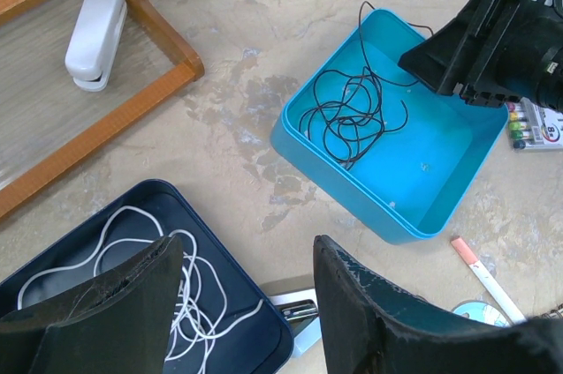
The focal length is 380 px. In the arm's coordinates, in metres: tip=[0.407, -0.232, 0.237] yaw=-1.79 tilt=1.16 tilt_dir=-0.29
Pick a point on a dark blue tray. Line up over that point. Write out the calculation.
Dark blue tray: pixel (251, 352)
Where the gripper would land: (217, 279)
Offset right in the image: about 0.032 m
Offset up in the image: about -0.062 m
Image right, in the arm's axes = (cos(yaw), sin(yaw)) = (cos(-1.79), sin(-1.79)) = (-0.217, -0.976)
Image up, in the arm's axes = (-sin(yaw), cos(yaw)) = (0.976, -0.217)
Move = offset right * image right + offset up * image up = 0.032 * (-0.217, -0.976) + (-0.062) * (0.976, -0.217) = (-0.067, -0.018) m
Goal = tip + move = (0.407, -0.232) + (-0.067, -0.018) = (0.340, -0.250) m
Distance to move = sqrt((-0.067)^2 + (-0.018)^2) = 0.069 m
Lined up to begin with (within 0.02 m)? 0.069 >= 0.02, so no
